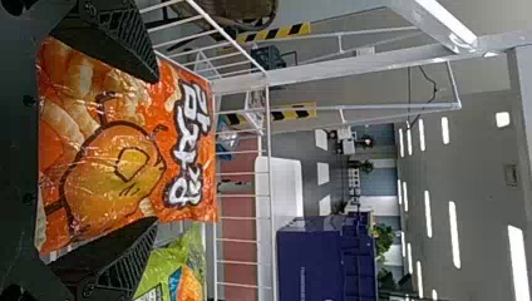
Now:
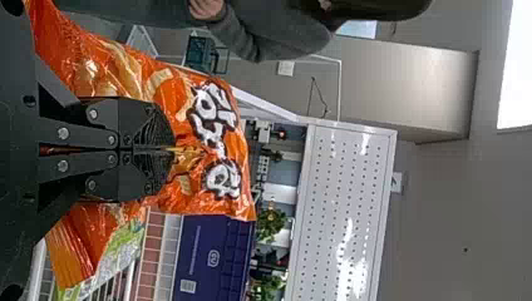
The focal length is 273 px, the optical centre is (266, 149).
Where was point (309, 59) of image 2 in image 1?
[392, 37]
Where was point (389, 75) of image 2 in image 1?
[518, 22]
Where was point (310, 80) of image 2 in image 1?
hidden
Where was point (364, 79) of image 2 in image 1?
hidden
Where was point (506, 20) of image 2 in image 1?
out of view
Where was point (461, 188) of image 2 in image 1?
out of view
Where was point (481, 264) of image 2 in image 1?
out of view
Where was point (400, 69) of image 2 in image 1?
out of view
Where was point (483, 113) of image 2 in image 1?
out of view
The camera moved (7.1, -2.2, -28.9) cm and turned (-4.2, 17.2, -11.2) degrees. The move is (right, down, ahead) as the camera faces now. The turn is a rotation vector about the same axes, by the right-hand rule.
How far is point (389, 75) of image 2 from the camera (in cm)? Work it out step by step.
In image 1: (518, 22)
Lens distortion: small
Without the rotation = (518, 22) rotated by (4.2, -17.2, 11.2) degrees = (418, 61)
Disparity in x = 418 - 389 = 29 px
Pixels from centre = 418 - 266 = 152 px
Depth = (focal length · move right - pixels from centre · move ahead) / disparity = (273 · 7.1 - 152 · (-28.9)) / 29 = (1938.3 - (-4392.8)) / 29 = 6331.1 / 29 = 218.3 cm
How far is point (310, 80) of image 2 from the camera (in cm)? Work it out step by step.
In image 1: hidden, so can't triangulate
Depth ≈ 221.7 cm
